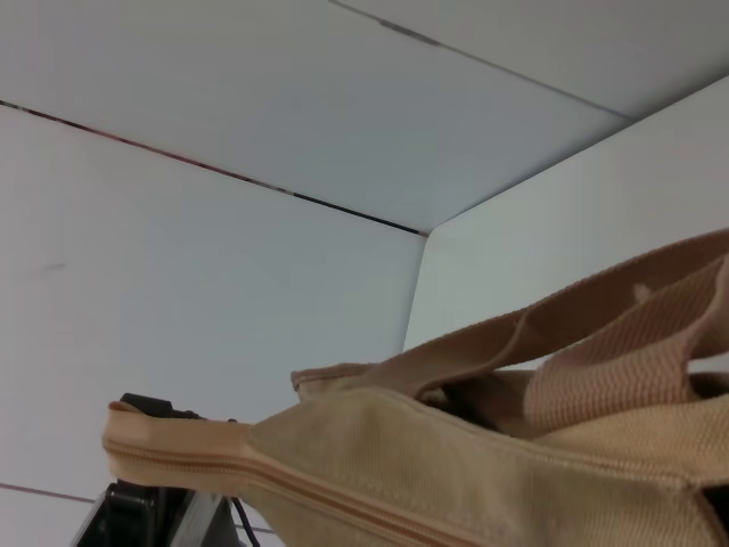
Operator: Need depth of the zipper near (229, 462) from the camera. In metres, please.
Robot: 0.251 m
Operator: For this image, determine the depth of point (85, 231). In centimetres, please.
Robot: 78.8 cm
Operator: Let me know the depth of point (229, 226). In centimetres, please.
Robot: 83.6 cm
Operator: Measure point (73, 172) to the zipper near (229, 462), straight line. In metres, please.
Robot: 0.639 m
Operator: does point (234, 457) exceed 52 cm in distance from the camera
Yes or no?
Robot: no
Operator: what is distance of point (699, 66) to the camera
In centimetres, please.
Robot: 47.1 cm
